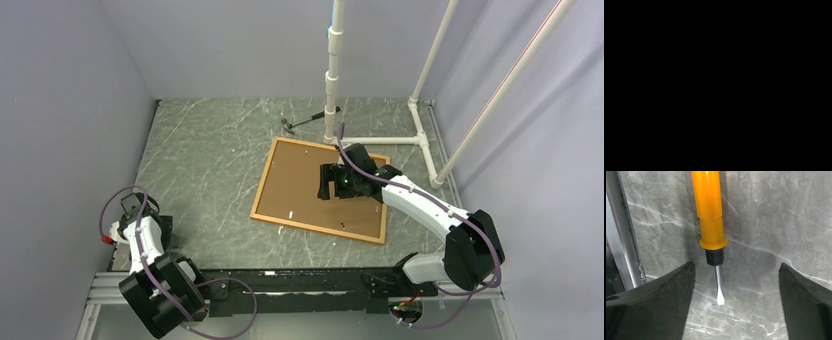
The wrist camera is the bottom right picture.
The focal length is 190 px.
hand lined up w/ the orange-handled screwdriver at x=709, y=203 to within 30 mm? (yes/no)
No
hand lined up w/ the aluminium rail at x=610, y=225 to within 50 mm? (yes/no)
No
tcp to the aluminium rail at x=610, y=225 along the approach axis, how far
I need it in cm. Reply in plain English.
To be level with the aluminium rail at x=610, y=225, the gripper must still advance 0.7 cm.
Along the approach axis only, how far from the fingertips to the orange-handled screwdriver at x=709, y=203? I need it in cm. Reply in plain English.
The forward offset of the orange-handled screwdriver at x=709, y=203 from the gripper's fingertips along the gripper's pointing direction is 0.8 cm.
